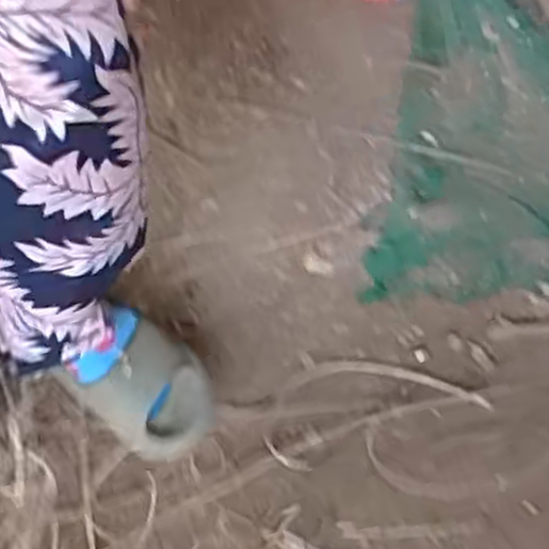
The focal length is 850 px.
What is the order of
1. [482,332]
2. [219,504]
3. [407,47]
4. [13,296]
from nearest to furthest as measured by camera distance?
1. [13,296]
2. [219,504]
3. [482,332]
4. [407,47]

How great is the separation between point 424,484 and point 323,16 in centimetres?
76.7

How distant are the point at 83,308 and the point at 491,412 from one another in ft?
1.53

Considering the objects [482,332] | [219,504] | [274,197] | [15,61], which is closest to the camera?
[15,61]

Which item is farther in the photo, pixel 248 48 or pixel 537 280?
pixel 248 48

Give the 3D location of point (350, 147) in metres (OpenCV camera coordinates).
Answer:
(0.103, -0.173, 1.160)

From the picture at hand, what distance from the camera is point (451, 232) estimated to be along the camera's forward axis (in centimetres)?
107.0

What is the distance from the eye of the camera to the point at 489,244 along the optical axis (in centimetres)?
106.4

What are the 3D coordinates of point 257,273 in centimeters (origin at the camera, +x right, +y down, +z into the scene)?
(-2.1, -0.2, 105.0)

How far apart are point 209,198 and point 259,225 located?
0.08 meters

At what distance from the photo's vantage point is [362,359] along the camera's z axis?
3.192 feet

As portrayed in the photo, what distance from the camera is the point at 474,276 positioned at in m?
1.03

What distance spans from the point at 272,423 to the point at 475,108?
0.57m

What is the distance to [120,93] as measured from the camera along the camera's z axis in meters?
0.52

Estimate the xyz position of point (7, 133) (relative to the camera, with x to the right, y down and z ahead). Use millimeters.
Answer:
(-166, -87, 522)

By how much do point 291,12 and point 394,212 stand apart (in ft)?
1.42

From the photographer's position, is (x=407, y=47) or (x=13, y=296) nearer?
(x=13, y=296)

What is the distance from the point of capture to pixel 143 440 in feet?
2.74

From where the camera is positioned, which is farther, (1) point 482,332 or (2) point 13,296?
(1) point 482,332

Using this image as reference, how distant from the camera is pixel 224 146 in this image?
3.874 feet

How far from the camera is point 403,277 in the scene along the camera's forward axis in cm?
102.8

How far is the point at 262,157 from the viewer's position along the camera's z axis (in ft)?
3.80

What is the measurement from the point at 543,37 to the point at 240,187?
53.9 cm
